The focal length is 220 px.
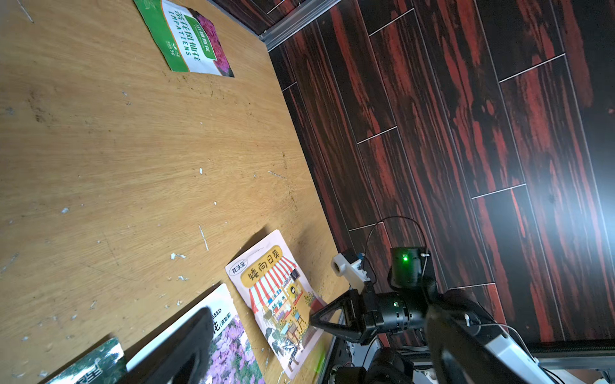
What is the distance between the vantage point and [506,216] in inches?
20.63

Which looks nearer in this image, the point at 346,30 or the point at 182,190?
the point at 182,190

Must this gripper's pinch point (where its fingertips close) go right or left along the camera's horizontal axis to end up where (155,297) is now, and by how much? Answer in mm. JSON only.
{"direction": "left", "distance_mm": 156}

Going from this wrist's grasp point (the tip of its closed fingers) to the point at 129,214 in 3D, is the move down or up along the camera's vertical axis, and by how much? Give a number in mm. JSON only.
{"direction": "up", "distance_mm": 33}

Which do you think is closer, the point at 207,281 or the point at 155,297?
the point at 155,297

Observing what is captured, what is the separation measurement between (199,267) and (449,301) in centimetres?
36.2

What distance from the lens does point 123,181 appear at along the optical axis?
8.40 inches

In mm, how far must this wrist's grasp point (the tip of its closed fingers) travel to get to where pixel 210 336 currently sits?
46

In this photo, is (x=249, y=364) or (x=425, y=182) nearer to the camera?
(x=249, y=364)

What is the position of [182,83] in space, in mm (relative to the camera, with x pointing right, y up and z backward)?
(-191, 150, -310)

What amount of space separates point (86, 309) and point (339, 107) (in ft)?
1.965

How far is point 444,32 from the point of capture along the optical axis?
1.643 feet

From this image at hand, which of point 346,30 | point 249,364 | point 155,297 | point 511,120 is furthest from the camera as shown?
point 346,30

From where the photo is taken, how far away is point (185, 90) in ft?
1.024

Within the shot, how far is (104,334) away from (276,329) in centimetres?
19.9

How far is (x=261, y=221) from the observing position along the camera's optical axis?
381 millimetres

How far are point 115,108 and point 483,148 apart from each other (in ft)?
2.218

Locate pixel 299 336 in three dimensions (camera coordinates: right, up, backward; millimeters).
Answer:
(-26, -212, -345)

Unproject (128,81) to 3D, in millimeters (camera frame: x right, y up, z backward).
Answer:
(-212, 121, -244)

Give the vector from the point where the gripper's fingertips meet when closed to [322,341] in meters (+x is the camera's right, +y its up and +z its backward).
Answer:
(0.014, -0.230, -0.344)

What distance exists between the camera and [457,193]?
0.552m

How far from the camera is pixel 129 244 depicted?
20.4cm

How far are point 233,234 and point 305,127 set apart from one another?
431 mm

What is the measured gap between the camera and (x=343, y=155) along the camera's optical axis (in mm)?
633

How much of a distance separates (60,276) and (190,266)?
10.1cm

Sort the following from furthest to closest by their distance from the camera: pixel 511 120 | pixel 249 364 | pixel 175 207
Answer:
1. pixel 511 120
2. pixel 249 364
3. pixel 175 207

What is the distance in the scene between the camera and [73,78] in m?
0.200
